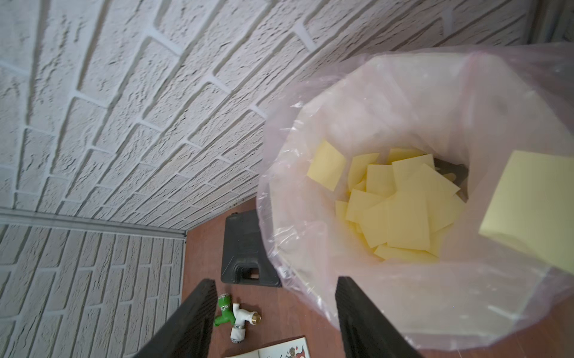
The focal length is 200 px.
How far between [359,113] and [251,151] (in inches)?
12.35

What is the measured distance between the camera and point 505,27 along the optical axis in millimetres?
317

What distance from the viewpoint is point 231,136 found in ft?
1.492

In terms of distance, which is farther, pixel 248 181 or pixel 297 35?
pixel 248 181

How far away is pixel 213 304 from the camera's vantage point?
0.093 metres

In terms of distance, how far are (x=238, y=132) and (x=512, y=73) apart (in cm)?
39.9

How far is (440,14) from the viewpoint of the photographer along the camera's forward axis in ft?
0.952

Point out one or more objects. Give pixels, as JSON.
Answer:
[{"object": "pale yellow square sticky note", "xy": [534, 210]}]

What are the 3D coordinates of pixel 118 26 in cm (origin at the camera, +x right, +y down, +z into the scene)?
(-20.4, -17.9, 25.7)

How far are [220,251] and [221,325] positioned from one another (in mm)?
224

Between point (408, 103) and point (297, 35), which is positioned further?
point (297, 35)

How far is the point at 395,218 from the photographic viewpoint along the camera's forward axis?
0.288 meters

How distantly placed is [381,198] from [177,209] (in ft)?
2.340

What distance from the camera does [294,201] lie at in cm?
23.6

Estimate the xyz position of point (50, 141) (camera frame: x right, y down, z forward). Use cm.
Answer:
(-45.8, -6.5, 40.3)

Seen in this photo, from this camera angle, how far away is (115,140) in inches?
16.66

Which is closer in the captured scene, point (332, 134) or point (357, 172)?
point (332, 134)

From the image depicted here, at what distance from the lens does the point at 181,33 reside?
0.891 feet
